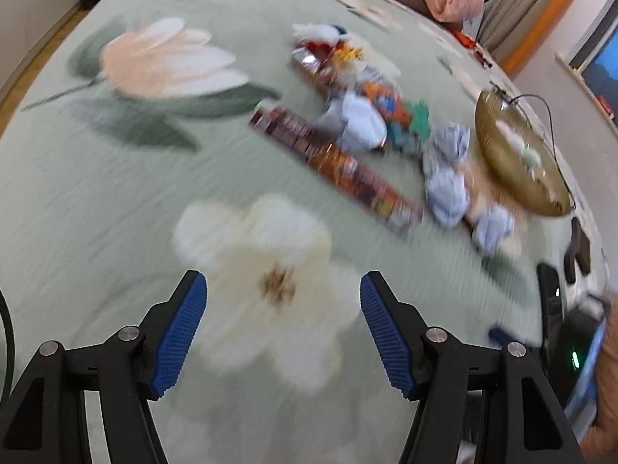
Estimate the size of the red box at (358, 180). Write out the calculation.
Actual size ≈ 17.2 cm
Edge pixels: (256, 106), (416, 222)
Apparent size = sqrt((416 - 256)^2 + (222 - 106)^2) = 198 px
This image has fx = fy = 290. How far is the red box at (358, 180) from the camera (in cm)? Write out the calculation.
Distance from the camera = focal length * actual size / apparent size = 290 * 17.2 / 198 = 25.2 cm
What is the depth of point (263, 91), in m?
0.287
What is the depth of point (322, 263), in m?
0.207
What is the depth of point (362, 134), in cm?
24.9
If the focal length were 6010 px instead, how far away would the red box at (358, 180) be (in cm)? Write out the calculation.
Distance from the camera = focal length * actual size / apparent size = 6010 * 17.2 / 198 = 522.1 cm
